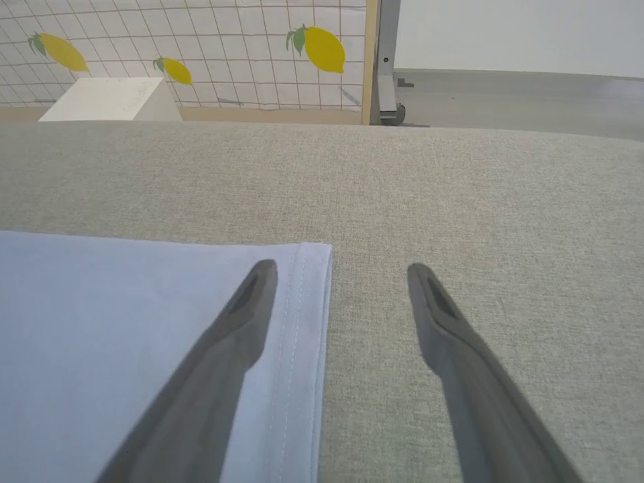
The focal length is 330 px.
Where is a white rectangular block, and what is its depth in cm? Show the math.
Pixel: (102, 98)
Opposite edges: (58, 99), (172, 98)
Size in pixels = √((172 − 58)² + (99 − 98)²) = 114 px
True size ≈ 25.0 cm
Distance from the camera = focal length × true size / size in pixels = 330 × 25.0 / 114 = 72.4 cm
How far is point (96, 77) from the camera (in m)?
0.77
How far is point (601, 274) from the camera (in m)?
0.18
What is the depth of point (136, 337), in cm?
16.1
